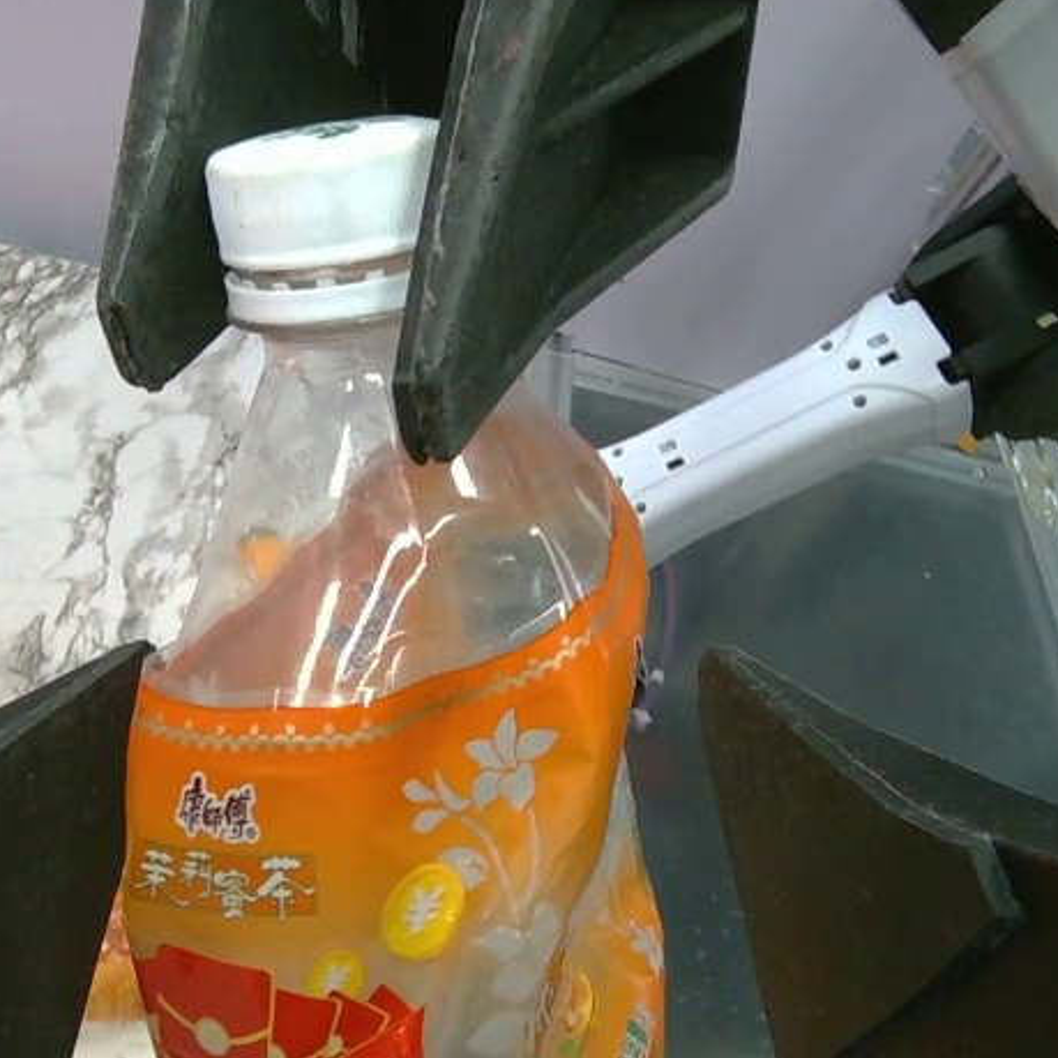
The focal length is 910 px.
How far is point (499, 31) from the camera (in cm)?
9.2
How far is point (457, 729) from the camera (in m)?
0.097
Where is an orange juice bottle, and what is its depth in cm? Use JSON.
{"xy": [386, 893], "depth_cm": 9.6}
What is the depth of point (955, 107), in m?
0.554
